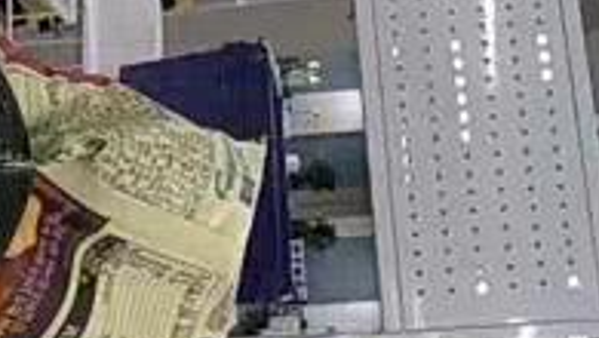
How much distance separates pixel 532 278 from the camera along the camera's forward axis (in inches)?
22.59

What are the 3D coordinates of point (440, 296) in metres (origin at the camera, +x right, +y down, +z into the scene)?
(0.118, 0.107, 0.573)

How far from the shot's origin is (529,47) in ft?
1.977

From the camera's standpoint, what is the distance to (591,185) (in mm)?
583

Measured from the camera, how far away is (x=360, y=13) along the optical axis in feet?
2.000

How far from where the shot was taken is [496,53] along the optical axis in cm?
60.2

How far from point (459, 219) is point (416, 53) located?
0.152 metres

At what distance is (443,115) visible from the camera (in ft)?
1.951

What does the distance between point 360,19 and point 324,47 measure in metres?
2.247

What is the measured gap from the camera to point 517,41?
1.981 feet

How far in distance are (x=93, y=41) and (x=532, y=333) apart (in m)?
1.013

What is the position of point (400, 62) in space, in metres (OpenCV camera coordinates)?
(0.089, -0.095, 0.602)

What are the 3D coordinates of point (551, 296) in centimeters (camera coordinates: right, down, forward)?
(20.9, 10.6, 57.1)

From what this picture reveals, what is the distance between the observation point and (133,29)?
1.555 metres

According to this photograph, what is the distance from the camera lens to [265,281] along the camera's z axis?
1294 mm
